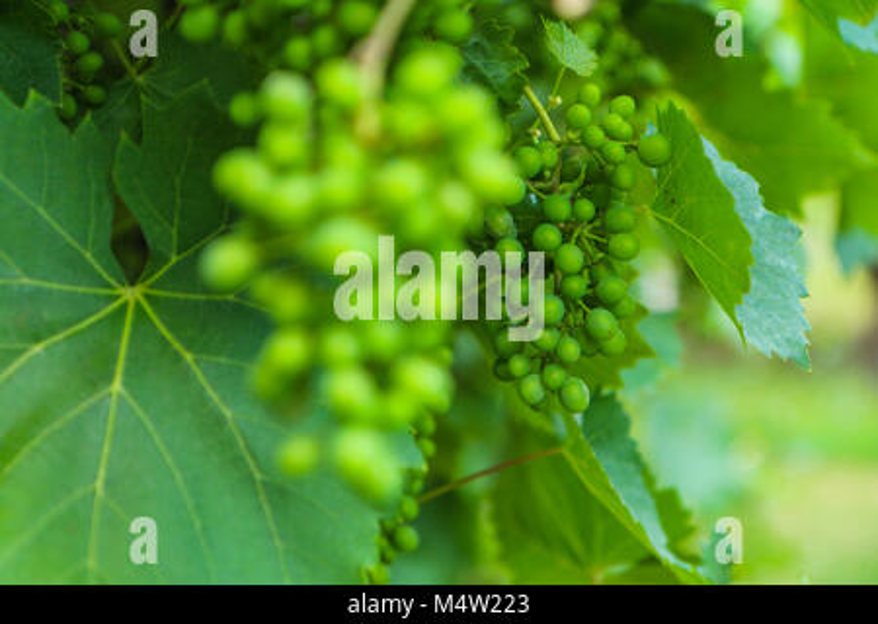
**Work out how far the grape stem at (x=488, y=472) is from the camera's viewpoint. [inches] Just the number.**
16.2

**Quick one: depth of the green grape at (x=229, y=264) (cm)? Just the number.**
21.4

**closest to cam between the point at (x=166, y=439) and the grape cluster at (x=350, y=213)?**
grape cluster at (x=350, y=213)

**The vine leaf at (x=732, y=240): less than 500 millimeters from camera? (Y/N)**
Y.

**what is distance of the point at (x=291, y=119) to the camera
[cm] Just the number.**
22.0

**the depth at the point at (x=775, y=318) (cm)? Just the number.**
33.3

